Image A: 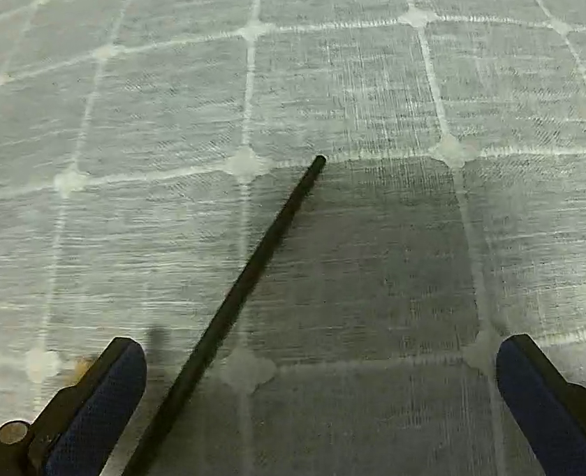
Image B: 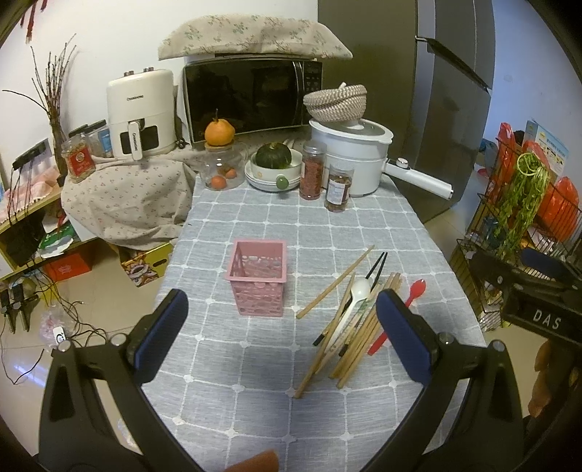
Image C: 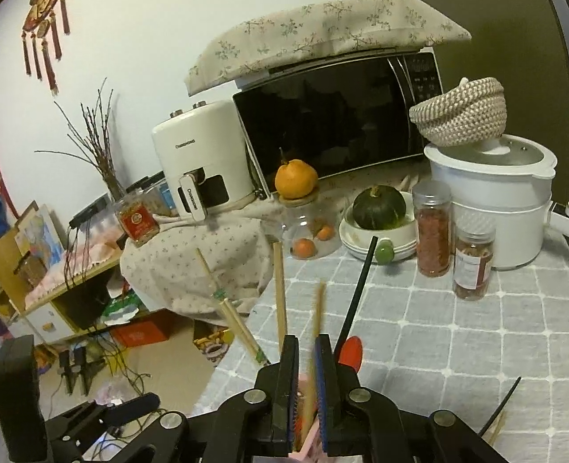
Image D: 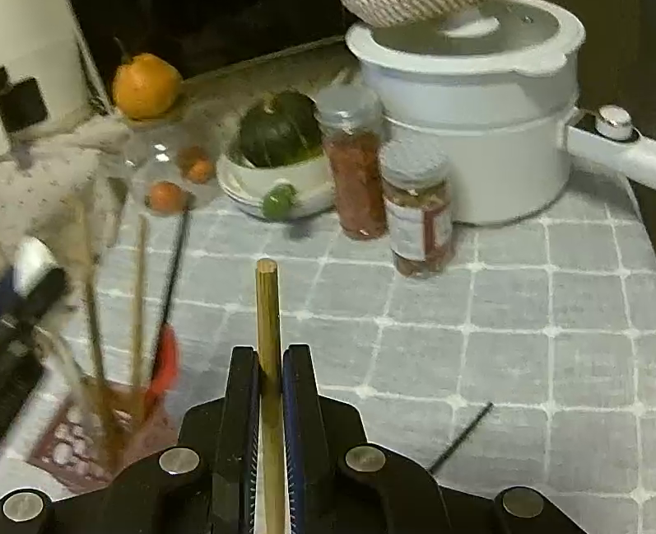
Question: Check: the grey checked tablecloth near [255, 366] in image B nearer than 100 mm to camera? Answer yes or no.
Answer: No

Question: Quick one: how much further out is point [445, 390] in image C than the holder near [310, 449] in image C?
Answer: 72 mm

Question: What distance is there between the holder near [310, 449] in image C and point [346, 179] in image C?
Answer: 538 mm

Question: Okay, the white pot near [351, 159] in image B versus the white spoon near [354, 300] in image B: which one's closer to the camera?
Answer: The white spoon

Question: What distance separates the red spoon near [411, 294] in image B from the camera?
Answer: 345 mm

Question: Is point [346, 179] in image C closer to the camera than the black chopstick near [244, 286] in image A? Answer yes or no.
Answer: No

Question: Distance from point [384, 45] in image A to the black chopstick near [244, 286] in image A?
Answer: 112 mm

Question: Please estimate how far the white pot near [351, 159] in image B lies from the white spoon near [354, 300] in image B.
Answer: 332 mm

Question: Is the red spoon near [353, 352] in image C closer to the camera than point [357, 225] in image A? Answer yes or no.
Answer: No

